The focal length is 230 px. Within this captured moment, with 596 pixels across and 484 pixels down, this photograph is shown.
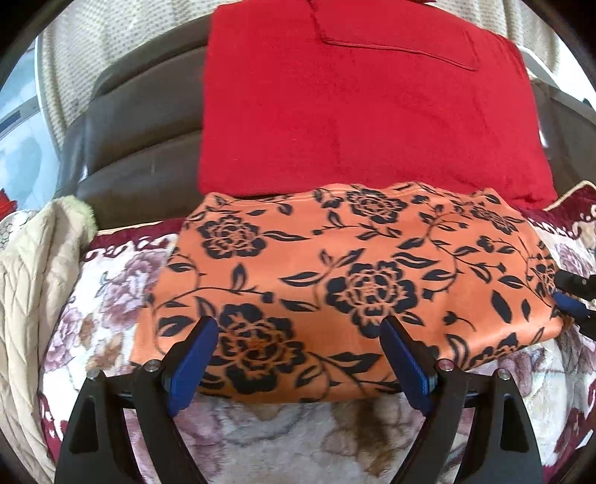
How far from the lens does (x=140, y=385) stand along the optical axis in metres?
0.055

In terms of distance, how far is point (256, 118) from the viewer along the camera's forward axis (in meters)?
0.331

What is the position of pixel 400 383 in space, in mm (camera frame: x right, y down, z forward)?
(43, 54, 78)

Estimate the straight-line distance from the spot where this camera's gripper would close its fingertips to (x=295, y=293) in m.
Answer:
0.048

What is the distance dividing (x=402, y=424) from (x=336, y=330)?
9.1 centimetres

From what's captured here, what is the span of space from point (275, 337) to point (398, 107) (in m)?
0.412

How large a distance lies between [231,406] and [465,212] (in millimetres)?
320

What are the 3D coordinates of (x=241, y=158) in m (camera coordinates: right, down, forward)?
(-0.092, -0.158, 0.342)

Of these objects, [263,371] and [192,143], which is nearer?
[263,371]

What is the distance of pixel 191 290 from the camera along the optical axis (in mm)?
163

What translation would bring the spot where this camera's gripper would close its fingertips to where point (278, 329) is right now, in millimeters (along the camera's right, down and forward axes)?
(-14, 18, 26)

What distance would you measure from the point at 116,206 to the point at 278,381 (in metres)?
0.499

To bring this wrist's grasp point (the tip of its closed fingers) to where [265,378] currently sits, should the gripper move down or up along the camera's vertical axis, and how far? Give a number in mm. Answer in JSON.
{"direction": "down", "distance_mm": 41}

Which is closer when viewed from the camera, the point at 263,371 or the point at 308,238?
the point at 263,371

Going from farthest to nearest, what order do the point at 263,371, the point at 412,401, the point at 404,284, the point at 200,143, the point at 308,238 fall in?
the point at 200,143 → the point at 308,238 → the point at 404,284 → the point at 263,371 → the point at 412,401

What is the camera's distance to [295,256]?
0.208m

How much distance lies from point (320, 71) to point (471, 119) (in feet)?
1.029

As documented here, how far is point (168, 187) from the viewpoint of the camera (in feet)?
1.178

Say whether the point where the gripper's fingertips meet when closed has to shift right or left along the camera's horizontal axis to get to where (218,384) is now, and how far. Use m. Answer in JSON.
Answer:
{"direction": "left", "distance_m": 0.049}

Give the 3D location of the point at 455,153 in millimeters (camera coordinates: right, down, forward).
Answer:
(290, -188, 316)

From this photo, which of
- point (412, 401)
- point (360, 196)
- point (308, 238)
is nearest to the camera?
point (412, 401)

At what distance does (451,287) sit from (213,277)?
7.79 inches

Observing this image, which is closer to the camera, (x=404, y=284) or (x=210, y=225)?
(x=404, y=284)

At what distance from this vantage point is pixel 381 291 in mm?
171

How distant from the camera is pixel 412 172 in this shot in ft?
1.105

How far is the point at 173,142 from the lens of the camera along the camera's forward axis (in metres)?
0.354

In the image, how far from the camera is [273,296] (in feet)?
0.580
